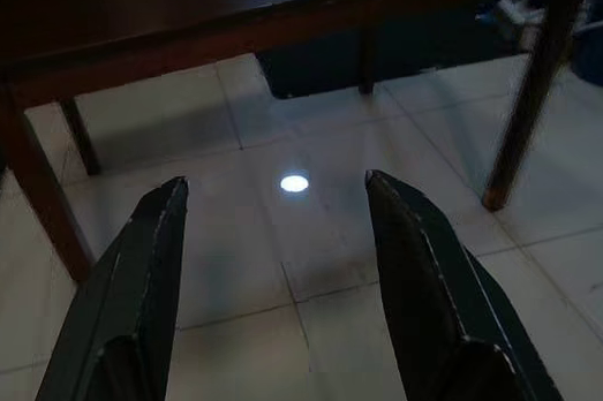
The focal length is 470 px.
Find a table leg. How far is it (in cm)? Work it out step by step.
Pixel: (10, 127)
Edges: (21, 186), (52, 170)
Span in the image = √((52 - 21)² + (186 - 170)²) = 35 px
Real span ≈ 4.2 cm
Depth = focal length · real span / span in the image = 470 · 4.2 / 35 = 56.4 cm
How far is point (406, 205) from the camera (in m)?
0.080
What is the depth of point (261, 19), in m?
0.534
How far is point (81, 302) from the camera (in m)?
0.068
